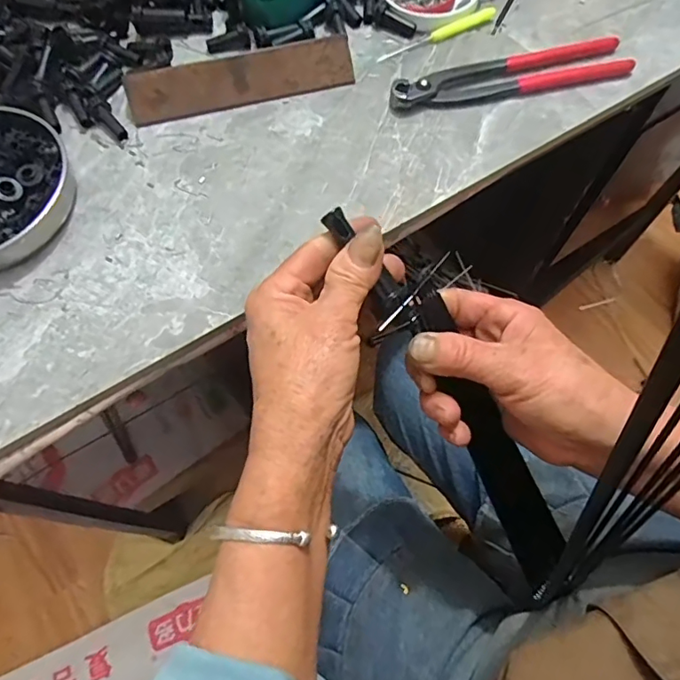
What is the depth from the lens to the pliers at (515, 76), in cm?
41.7
